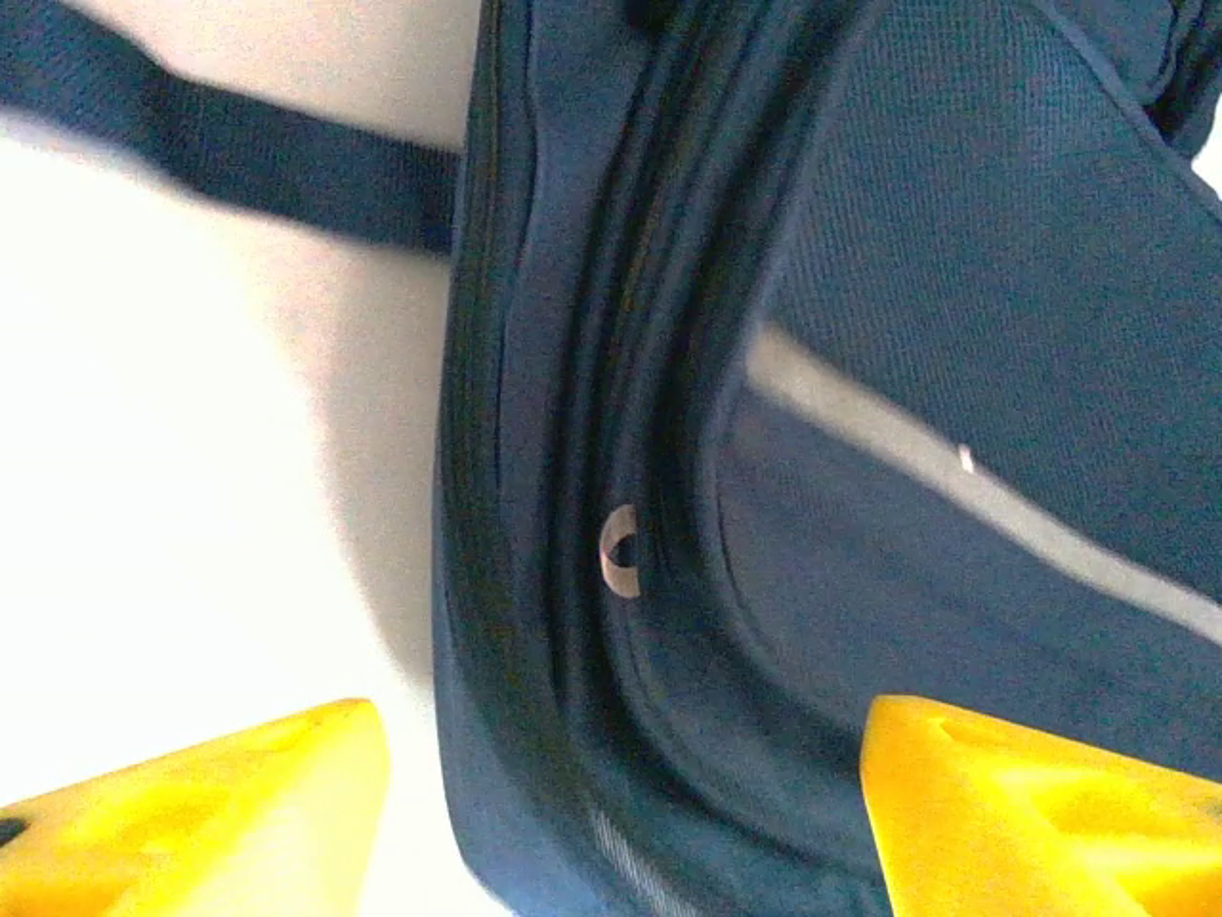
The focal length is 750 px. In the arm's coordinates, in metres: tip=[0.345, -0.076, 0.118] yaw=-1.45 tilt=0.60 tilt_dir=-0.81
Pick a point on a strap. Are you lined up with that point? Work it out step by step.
Strap: at (252, 153)
Going straight down, the gripper lands at: (497, 630)
Error right in the image ~ -0.032 m
Error up in the image ~ 0.093 m
Image right, in the arm's axes = (cos(yaw), sin(yaw)) = (cos(-1.45), sin(-1.45)) = (0.121, -0.993)
Image up, in the arm's axes = (-sin(yaw), cos(yaw)) = (0.993, 0.121)
Move = error right * image right + error up * image up = -0.032 * (0.121, -0.993) + 0.093 * (0.993, 0.121) = (0.088, 0.043) m
Goal = tip + move = (0.345, -0.076) + (0.088, 0.043) = (0.433, -0.033) m
Length of the move = sqrt(0.088**2 + 0.043**2) = 0.098 m
Lined up (within 0.02 m)? 0.098 >= 0.02, so no
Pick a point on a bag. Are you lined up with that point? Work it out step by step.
Bag: at (833, 392)
Going straight down, the gripper lands at: (497, 630)
Error right in the image ~ 0.090 m
Error up in the image ~ 0.041 m
Image right, in the arm's axes = (cos(yaw), sin(yaw)) = (cos(-1.45), sin(-1.45)) = (0.121, -0.993)
Image up, in the arm's axes = (-sin(yaw), cos(yaw)) = (0.993, 0.121)
Move = error right * image right + error up * image up = 0.090 * (0.121, -0.993) + 0.041 * (0.993, 0.121) = (0.052, -0.084) m
Goal = tip + move = (0.345, -0.076) + (0.052, -0.084) = (0.397, -0.160) m
Length of the move = sqrt(0.052**2 + (-0.084)**2) = 0.099 m
Lined up (within 0.02 m)? 0.099 >= 0.02, so no
